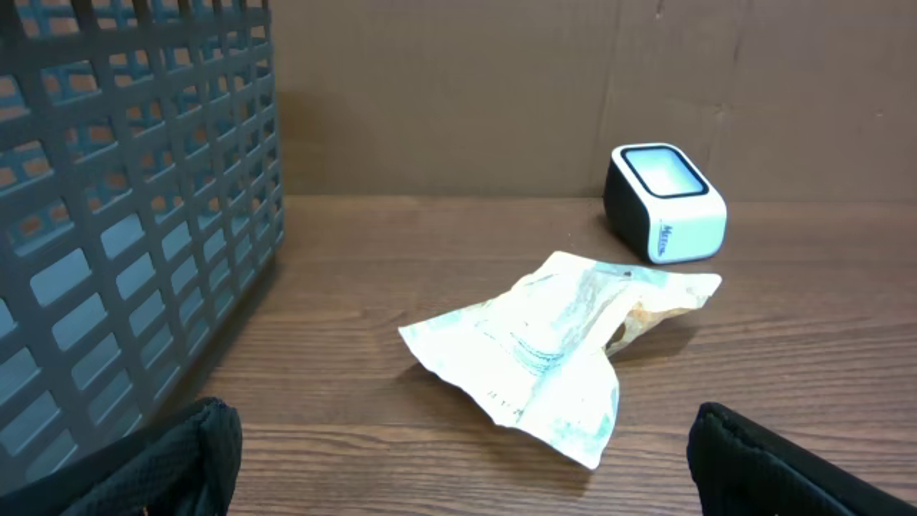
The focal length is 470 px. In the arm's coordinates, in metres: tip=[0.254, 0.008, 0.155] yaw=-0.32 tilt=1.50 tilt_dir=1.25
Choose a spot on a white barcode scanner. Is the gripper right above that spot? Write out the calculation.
White barcode scanner: at (664, 201)
Spot straight below the gripper: below the picture
Offset right in the picture ~ 0.201 m
Offset up in the picture ~ 0.356 m
Picture right, in the arm's axes = (cos(yaw), sin(yaw)) = (cos(-0.32), sin(-0.32)) = (0.949, -0.315)
Picture up, in the arm's axes = (-sin(yaw), cos(yaw)) = (0.315, 0.949)
Move = offset right * picture right + offset up * picture up = 0.201 * (0.949, -0.315) + 0.356 * (0.315, 0.949) = (0.303, 0.275) m
Goal = tip + move = (0.254, 0.008) + (0.303, 0.275) = (0.557, 0.283) m
Length of the move = sqrt(0.303**2 + 0.275**2) = 0.409 m
Lined up (within 0.02 m)? 0.409 >= 0.02, so no
